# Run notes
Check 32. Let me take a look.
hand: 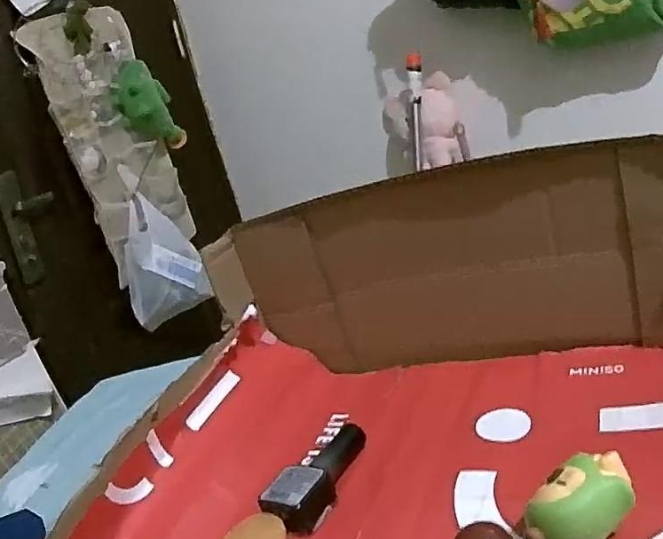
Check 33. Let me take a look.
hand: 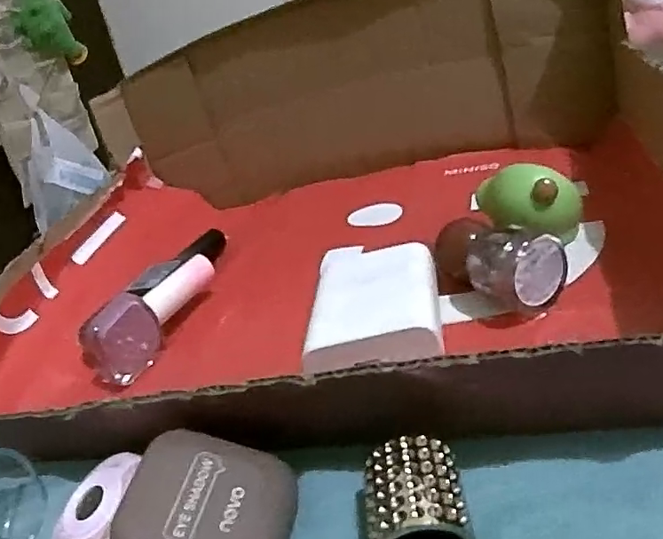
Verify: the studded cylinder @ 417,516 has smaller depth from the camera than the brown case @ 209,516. Yes.
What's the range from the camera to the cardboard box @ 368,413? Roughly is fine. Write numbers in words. One hundred forty-five millimetres.
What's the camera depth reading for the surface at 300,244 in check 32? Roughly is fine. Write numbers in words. Three hundred ninety-nine millimetres.
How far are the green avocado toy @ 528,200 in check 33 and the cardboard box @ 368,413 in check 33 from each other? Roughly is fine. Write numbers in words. One hundred twelve millimetres.
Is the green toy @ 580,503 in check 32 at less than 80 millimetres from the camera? No.
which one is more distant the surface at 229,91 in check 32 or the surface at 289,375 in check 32 The surface at 229,91 in check 32.
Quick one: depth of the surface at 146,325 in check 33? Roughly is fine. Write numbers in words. Two hundred fifty-five millimetres.
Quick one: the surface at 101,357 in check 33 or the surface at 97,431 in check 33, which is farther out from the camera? The surface at 101,357 in check 33.
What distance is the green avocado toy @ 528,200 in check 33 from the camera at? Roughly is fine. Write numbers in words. Two hundred five millimetres.
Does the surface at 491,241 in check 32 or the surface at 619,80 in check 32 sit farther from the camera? The surface at 619,80 in check 32.
